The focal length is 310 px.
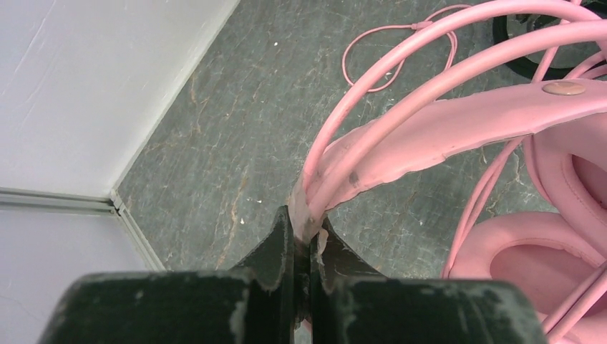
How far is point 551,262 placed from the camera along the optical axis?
0.18 m

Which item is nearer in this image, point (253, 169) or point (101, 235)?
point (253, 169)

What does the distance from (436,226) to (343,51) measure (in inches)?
11.99

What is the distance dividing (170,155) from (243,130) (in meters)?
0.19

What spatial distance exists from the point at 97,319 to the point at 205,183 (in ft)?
1.88

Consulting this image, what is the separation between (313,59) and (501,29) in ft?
0.89

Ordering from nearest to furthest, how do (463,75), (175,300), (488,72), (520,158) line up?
(175,300)
(463,75)
(520,158)
(488,72)

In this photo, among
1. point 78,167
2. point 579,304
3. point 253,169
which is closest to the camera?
point 579,304

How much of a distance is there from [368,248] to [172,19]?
1.806 feet

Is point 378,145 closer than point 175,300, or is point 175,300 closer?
point 175,300

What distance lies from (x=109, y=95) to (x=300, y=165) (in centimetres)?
41.1

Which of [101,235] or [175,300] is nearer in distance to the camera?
[175,300]

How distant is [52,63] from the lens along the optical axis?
507 mm

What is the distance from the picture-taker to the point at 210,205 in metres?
0.57

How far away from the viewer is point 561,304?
16.9 cm

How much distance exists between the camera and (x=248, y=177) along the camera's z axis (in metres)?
0.54

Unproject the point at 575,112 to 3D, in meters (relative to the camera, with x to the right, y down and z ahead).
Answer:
(0.085, -0.019, 0.098)

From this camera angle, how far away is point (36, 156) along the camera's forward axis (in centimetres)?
57.4

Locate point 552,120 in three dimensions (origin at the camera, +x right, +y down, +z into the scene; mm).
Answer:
(78, -17, 98)

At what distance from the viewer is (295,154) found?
0.51 meters

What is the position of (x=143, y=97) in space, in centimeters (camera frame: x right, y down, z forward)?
(-34.6, -15.7, 64.5)

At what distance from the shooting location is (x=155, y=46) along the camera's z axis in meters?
0.60

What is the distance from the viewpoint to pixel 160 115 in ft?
2.21
